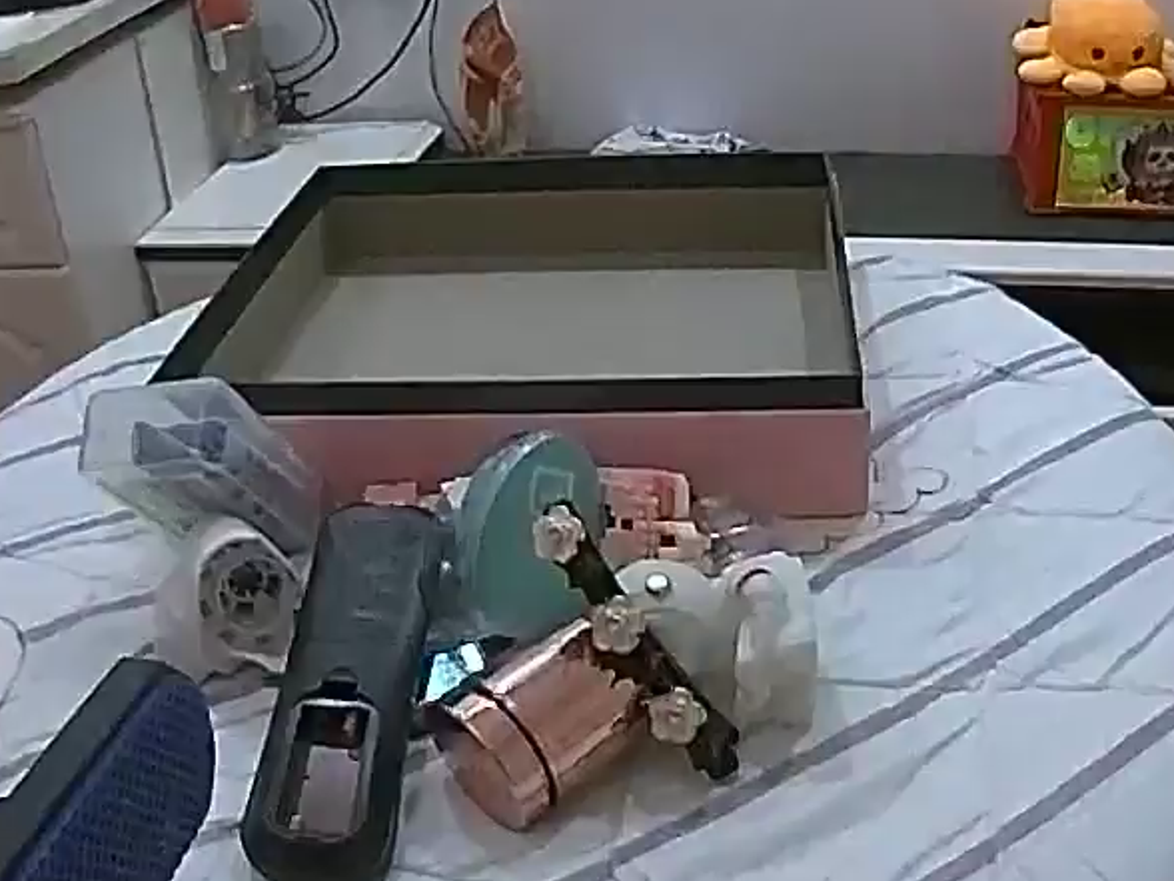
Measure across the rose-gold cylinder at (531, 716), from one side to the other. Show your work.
Real size ≈ 4.3 cm
Edges: (496, 667), (582, 788)
Size in the image = √((582 - 496)² + (788 - 667)²) = 148 px
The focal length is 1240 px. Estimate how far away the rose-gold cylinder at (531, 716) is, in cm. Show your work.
Depth = focal length · real size / size in the image = 1240 · 4.3 / 148 = 36.0 cm
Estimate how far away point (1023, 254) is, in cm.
137.7
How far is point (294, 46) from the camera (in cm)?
167.2
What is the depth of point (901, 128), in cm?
166.9
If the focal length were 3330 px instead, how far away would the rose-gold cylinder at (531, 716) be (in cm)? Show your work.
Depth = focal length · real size / size in the image = 3330 · 4.3 / 148 = 96.8 cm
